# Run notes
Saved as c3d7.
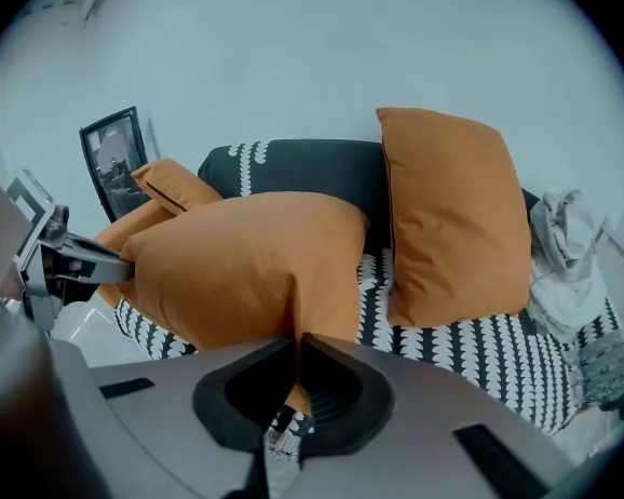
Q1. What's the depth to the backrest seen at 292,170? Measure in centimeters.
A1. 49.2 cm

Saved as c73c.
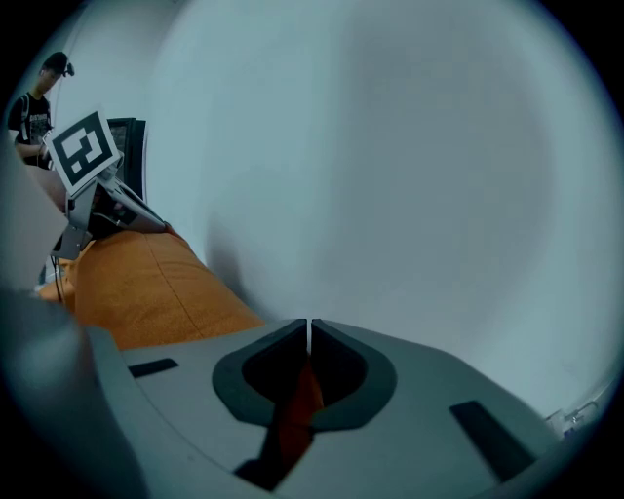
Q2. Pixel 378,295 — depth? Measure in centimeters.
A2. 14.6 cm

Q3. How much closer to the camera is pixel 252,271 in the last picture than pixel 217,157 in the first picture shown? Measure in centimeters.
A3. 33.4 cm

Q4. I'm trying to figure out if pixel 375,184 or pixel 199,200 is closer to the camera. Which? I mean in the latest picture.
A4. pixel 375,184

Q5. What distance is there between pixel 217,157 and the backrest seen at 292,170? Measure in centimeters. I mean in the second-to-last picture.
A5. 34.8 cm

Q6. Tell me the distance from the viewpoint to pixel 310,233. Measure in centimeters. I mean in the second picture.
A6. 16.2 cm

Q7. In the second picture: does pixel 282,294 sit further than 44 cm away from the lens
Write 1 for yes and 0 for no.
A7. 0

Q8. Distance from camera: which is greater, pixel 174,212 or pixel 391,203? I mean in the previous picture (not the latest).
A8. pixel 174,212

